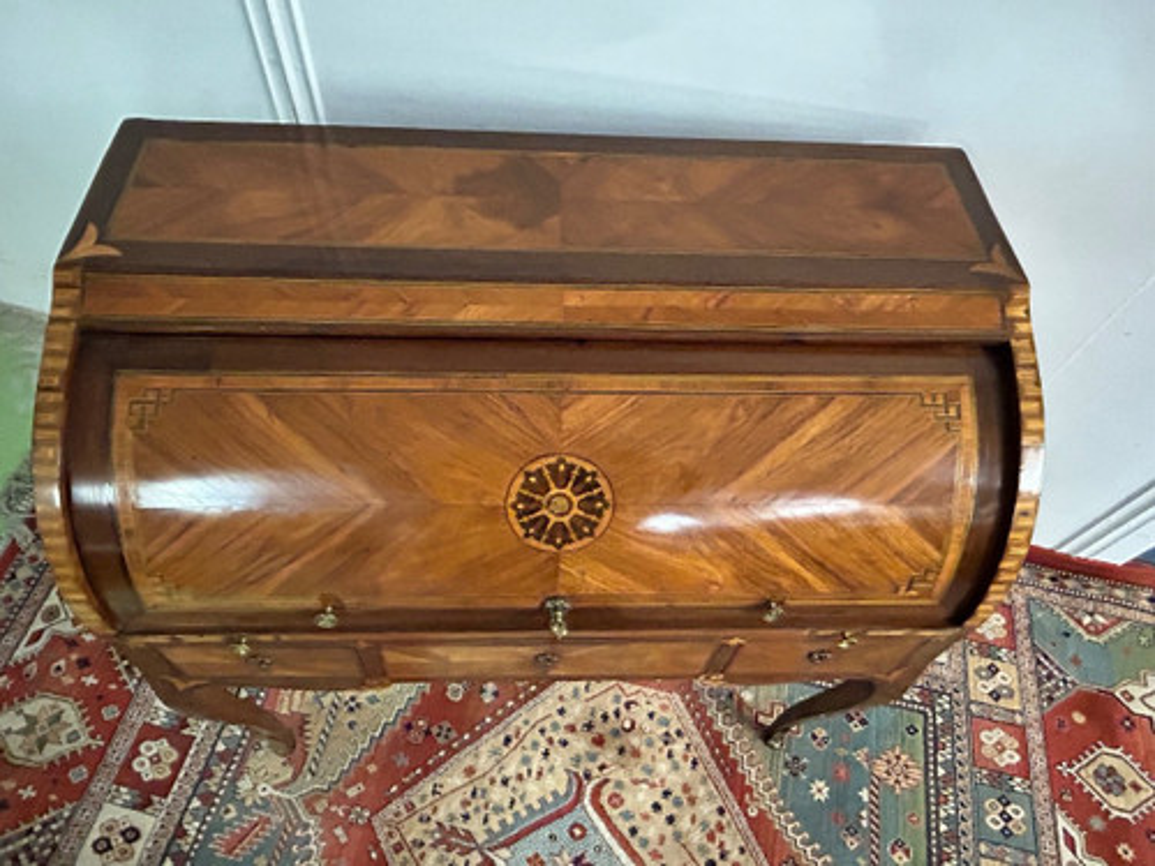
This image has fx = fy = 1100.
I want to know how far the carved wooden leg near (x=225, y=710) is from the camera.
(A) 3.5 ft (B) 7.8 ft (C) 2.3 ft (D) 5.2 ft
D
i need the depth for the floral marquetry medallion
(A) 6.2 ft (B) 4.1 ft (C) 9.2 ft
B
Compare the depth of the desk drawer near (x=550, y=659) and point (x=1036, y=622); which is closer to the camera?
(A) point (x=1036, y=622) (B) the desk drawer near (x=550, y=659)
B
